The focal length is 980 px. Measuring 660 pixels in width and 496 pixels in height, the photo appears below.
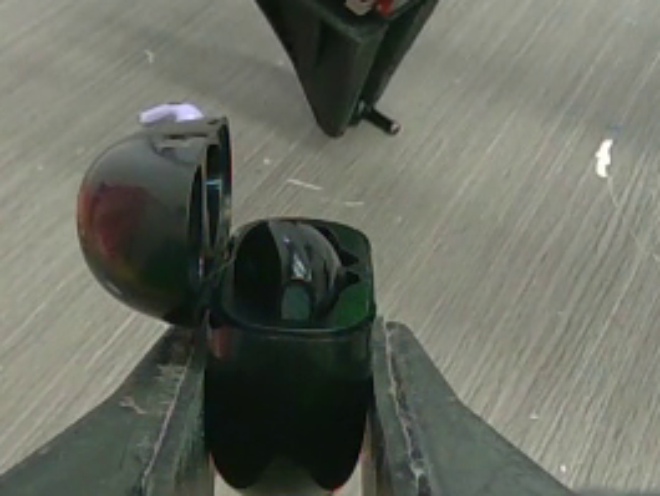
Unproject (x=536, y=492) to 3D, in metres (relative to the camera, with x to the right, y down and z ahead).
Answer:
(0.018, 0.021, 0.084)

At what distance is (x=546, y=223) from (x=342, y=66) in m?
0.117

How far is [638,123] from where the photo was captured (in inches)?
20.00

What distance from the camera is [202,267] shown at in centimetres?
11.5

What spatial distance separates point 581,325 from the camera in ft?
1.322

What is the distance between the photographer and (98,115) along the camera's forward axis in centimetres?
48.9

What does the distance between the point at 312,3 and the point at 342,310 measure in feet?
1.078

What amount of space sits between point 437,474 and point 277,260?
0.036 metres

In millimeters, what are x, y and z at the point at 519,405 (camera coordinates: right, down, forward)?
(71, 59, 371)

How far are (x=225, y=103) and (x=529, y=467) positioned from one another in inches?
16.86

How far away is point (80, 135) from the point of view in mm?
478

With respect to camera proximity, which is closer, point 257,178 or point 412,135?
point 257,178

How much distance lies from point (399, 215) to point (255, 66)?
13.9cm

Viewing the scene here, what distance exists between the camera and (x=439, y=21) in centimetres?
57.3

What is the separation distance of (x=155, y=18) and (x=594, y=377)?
12.82 inches

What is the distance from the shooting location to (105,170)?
0.116 meters

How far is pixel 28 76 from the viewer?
0.512m

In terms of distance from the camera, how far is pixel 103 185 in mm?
115

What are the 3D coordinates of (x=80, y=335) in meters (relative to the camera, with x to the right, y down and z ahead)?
(-0.099, 0.034, 0.385)
